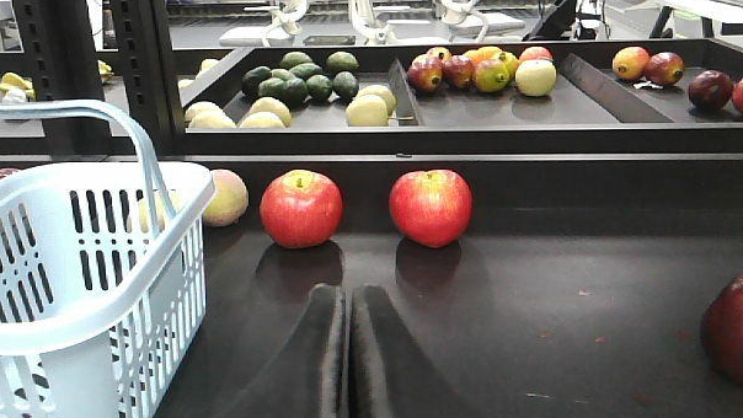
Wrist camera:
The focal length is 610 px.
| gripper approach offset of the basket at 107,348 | 22 centimetres. |
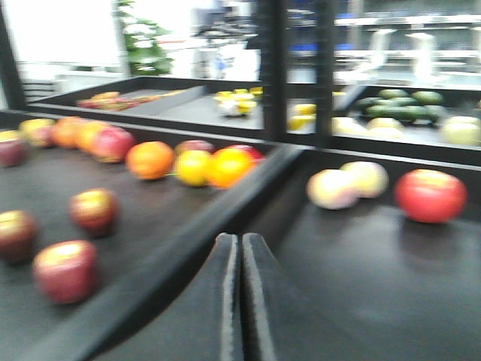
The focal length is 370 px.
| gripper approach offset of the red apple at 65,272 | 30 centimetres. |
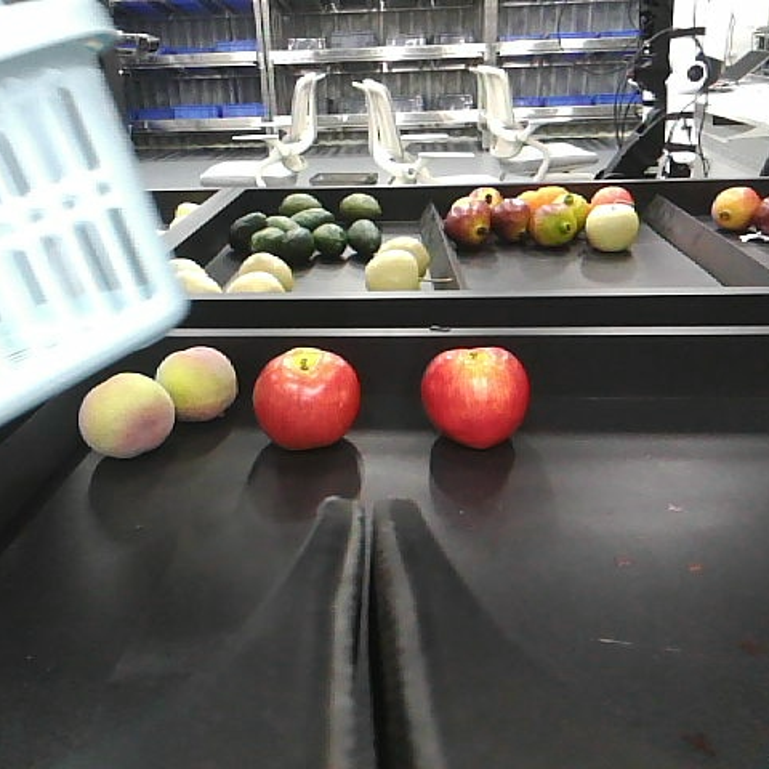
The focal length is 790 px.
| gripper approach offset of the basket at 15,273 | 29 centimetres. |
